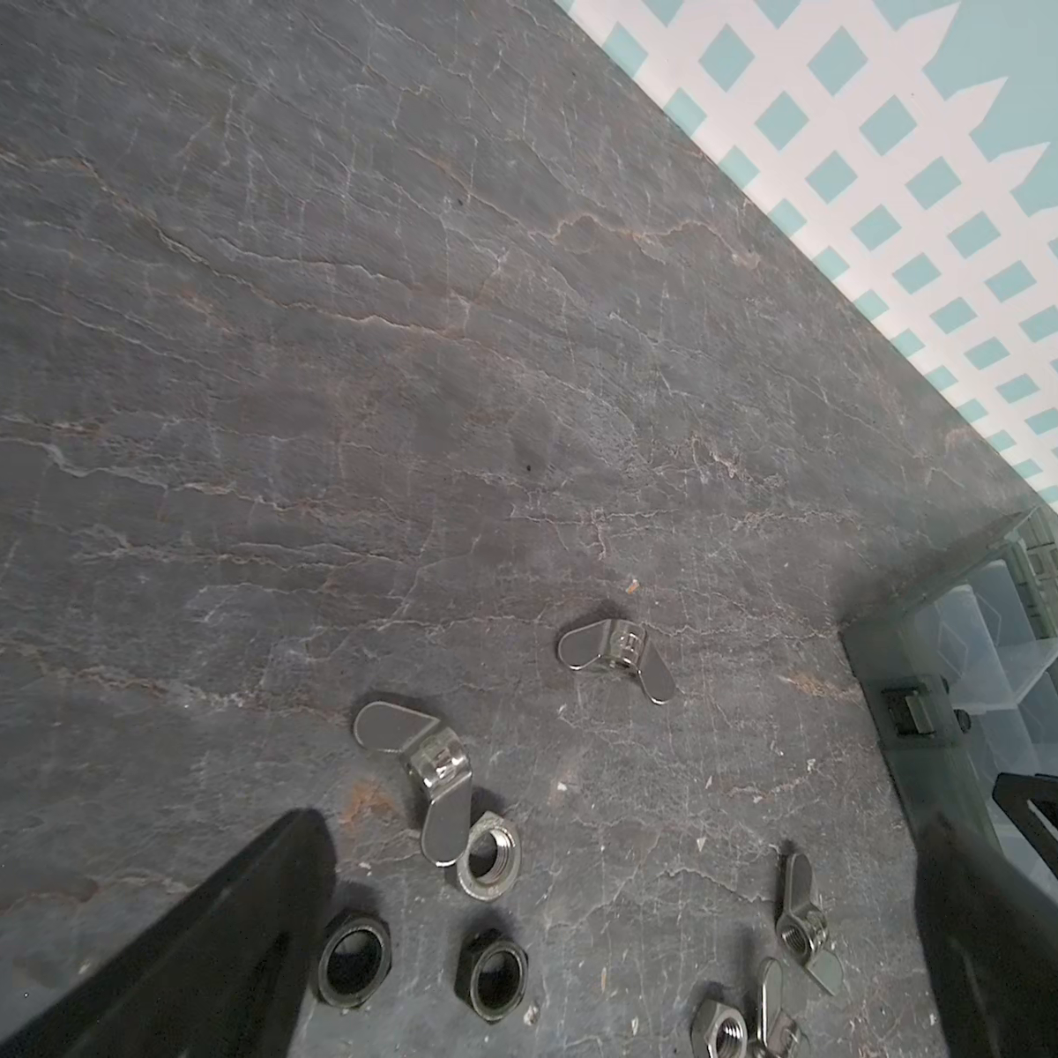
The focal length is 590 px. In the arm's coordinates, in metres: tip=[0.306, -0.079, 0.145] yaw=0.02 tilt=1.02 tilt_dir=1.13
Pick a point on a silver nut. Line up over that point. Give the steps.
Silver nut: at (495, 846)
Spot straight below the gripper: (369, 818)
Offset right in the picture ≈ 0.046 m
Offset up in the picture ≈ -0.010 m
Picture right, in the arm's axes = (cos(yaw), sin(yaw)) = (cos(0.02), sin(0.02)) = (1.000, 0.020)
Picture up, in the arm's axes = (-sin(yaw), cos(yaw)) = (-0.020, 1.000)
Move = offset right × picture right + offset up × picture up = 0.046 × (1.000, 0.020) + (-0.010) × (-0.020, 1.000) = (0.046, -0.009) m
New position = tip + move = (0.306, -0.079) + (0.046, -0.009) = (0.352, -0.088) m
Length of the move = √(0.046² + (-0.009)²) = 0.047 m
Already lined up (within 0.02 m)? 0.047 ≥ 0.02, so no
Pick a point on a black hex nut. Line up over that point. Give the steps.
Black hex nut: at (490, 982)
Spot straight below the gripper: (369, 818)
Offset right in the picture ≈ 0.044 m
Offset up in the picture ≈ -0.047 m
Picture right, in the arm's axes = (cos(yaw), sin(yaw)) = (cos(0.02), sin(0.02)) = (1.000, 0.020)
Picture up, in the arm's axes = (-sin(yaw), cos(yaw)) = (-0.020, 1.000)
Move = offset right × picture right + offset up × picture up = 0.044 × (1.000, 0.020) + (-0.047) × (-0.020, 1.000) = (0.045, -0.046) m
New position = tip + move = (0.306, -0.079) + (0.045, -0.046) = (0.351, -0.125) m
Length of the move = √(0.045² + (-0.046)²) = 0.064 m
Already lined up (within 0.02 m)? 0.064 ≥ 0.02, so no
